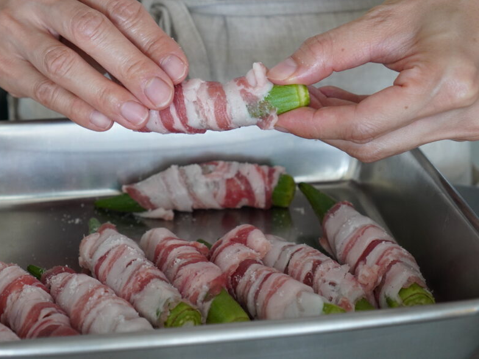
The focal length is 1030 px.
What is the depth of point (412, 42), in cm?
44.8
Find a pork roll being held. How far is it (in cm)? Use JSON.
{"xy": [227, 103], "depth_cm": 47.2}
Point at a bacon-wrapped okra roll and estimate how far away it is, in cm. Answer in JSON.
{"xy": [206, 189], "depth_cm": 54.5}
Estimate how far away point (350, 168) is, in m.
0.578
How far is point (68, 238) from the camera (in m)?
0.529
